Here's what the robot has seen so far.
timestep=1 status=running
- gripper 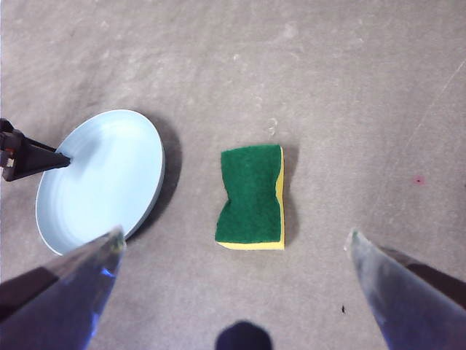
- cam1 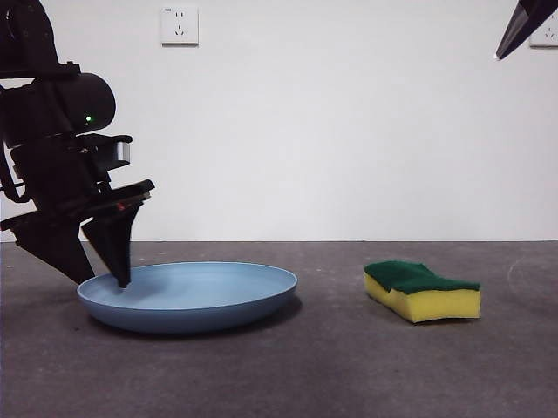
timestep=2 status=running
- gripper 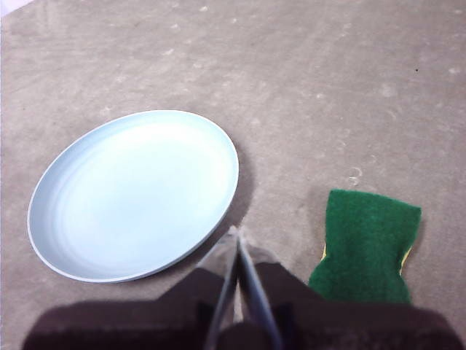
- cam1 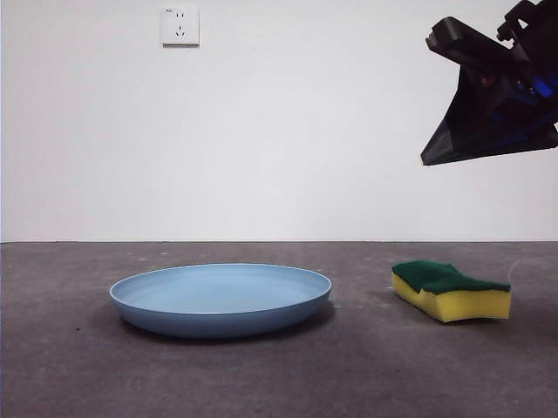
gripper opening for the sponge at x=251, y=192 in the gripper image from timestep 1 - 5.6 centimetres
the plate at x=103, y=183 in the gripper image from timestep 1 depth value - 43.7 centimetres
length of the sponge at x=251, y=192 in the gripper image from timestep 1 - 10.3 centimetres
